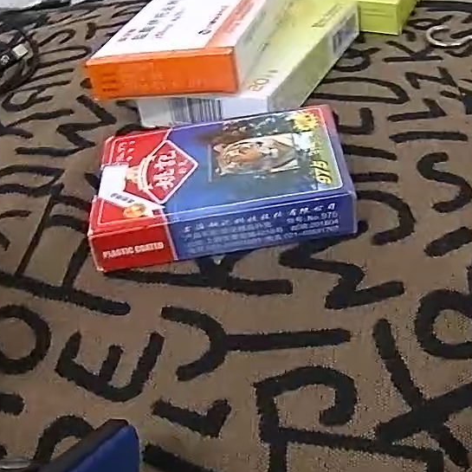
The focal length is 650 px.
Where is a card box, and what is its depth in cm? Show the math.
Pixel: (223, 185)
Edge pixels: (90, 208), (346, 167)
Size in pixels = √((346 - 90)² + (208 - 167)²) = 259 px
True size ≈ 6.5 cm
Depth = focal length · true size / size in pixels = 650 · 6.5 / 259 = 16.3 cm
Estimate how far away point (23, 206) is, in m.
0.18
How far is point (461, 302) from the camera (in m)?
0.14
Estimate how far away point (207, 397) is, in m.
0.13
